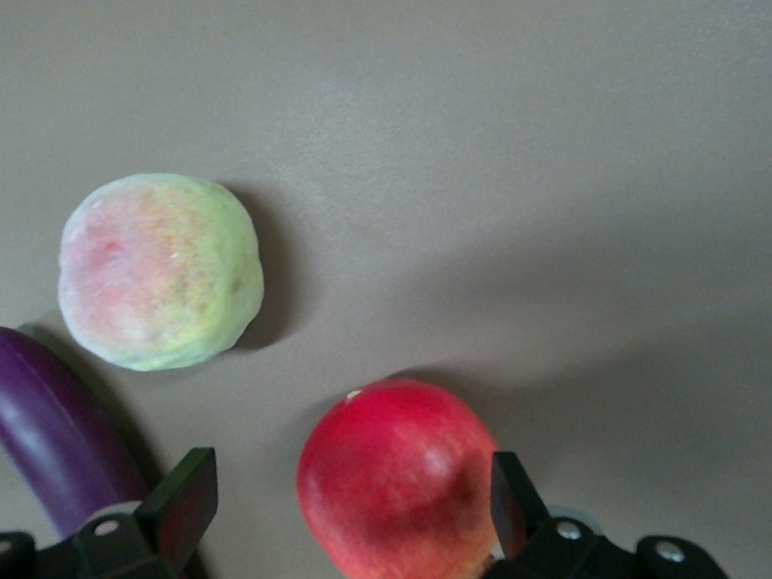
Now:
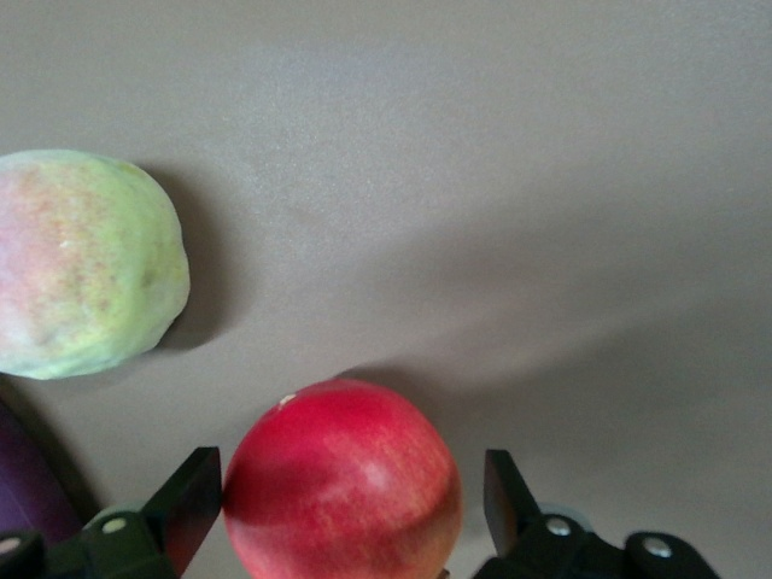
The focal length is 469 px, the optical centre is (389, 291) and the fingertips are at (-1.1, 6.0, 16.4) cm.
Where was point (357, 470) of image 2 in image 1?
[424, 455]
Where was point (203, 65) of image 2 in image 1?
[280, 98]
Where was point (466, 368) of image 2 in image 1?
[509, 371]
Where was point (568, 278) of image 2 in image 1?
[604, 292]
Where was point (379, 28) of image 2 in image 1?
[438, 67]
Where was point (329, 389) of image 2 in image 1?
[392, 386]
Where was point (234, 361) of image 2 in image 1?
[297, 361]
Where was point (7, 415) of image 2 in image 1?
[97, 404]
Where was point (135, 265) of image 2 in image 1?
[228, 274]
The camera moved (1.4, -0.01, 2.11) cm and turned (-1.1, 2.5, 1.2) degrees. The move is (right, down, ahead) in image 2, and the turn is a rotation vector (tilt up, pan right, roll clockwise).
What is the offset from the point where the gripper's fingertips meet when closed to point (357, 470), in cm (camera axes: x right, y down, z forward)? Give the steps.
In image 1: (424, 455)
Lens distortion: small
Without the rotation = (424, 455) rotated by (1.1, -2.5, -1.2) degrees = (407, 444)
Parallax in x = 407 - 357 = 50 px
Pixels from centre = 407 - 389 = 18 px
Depth = (focal length · move right - pixels from centre · move ahead) / parallax = (469 · 1.4 - 18 · 2.11) / 50 = (656.6 - 37.98) / 50 = 618.62 / 50 = 12.4 cm
Right of the camera = (x - centre x) · depth / focal length = (357 - 389) · 12.4 / 469 = -0.8 cm
Down from the camera = (y - centre y) · depth / focal length = (470 - 291) · 12.4 / 469 = 4.7 cm
From the fingertips = (right, down, depth) - fingertips = (-0.8, 4.7, 12.4) - (-1.1, 6.0, 16.4) = (0.3, -1.3, -4.0) cm
Between the fingers? maybe
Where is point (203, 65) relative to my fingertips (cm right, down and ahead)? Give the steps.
In image 1: (280, 98)
Lens distortion: small
Without the rotation = (280, 98) rotated by (1.1, -2.5, -1.2) degrees = (253, 88)
Parallax in x = 253 - 203 = 50 px
Pixels from centre = 253 - 389 = -136 px
Depth = (focal length · move right - pixels from centre · move ahead) / parallax = (469 · 1.4 - (-136) · 2.11) / 50 = (656.6 - (-286.96)) / 50 = 943.56 / 50 = 18.9 cm
Right of the camera = (x - centre x) · depth / focal length = (203 - 389) · 18.9 / 469 = -7.5 cm
Down from the camera = (y - centre y) · depth / focal length = (65 - 291) · 18.9 / 469 = -9.1 cm
From the fingertips = (right, down, depth) - fingertips = (-7.5, -9.1, 18.9) - (-1.1, 6.0, 16.4) = (-6.4, -15.1, 2.5) cm
Between the fingers? no
